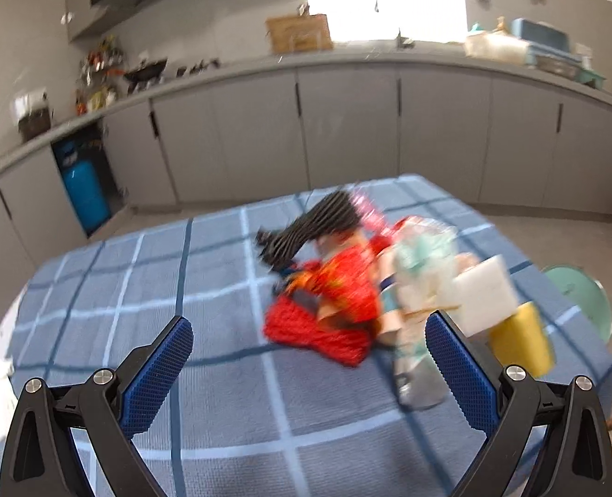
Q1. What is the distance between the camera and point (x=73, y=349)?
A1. About 0.279 m.

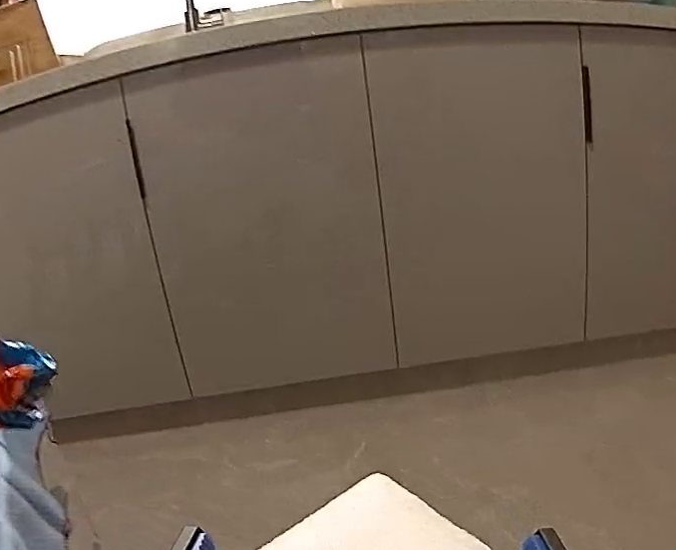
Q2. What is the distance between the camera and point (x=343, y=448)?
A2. About 1.116 m.

